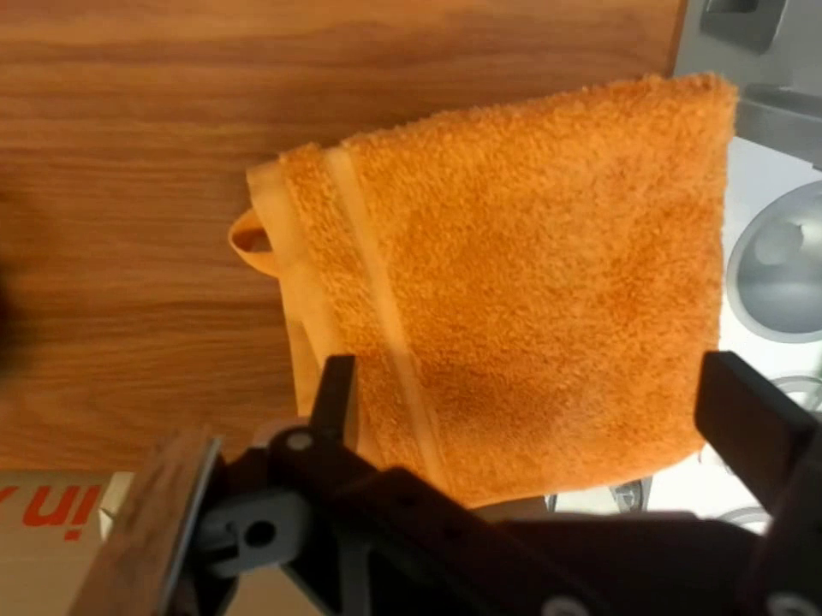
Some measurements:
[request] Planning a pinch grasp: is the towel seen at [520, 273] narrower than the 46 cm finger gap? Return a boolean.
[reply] True
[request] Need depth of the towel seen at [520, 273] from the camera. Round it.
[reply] 25 cm
